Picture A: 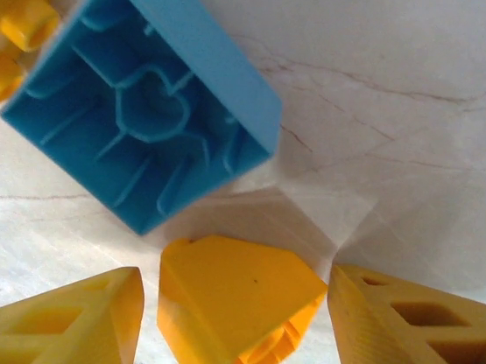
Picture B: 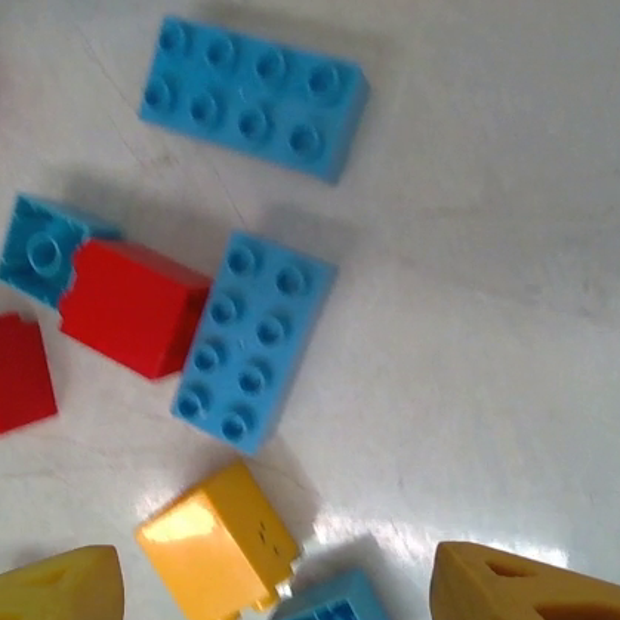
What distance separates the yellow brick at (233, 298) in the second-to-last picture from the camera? 3.0 inches.
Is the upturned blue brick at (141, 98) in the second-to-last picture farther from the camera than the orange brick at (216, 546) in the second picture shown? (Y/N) N.
